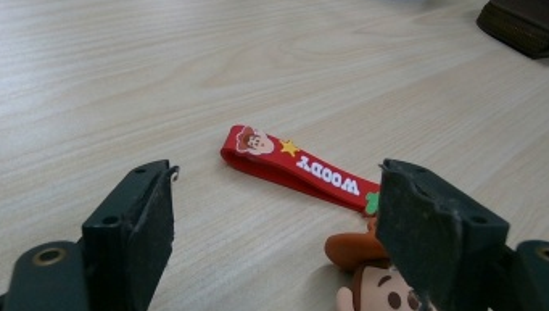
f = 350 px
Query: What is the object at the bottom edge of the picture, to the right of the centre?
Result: A toy figure's head with a brown hat
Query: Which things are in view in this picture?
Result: Red strap, toy figure, black gripper jaws, dark brown object, light wooden surface
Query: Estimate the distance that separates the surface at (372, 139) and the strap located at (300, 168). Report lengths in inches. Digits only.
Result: 2.6
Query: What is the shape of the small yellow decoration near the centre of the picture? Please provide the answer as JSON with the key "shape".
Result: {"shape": "star"}
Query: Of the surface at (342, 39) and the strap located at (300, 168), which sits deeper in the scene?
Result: surface at (342, 39)
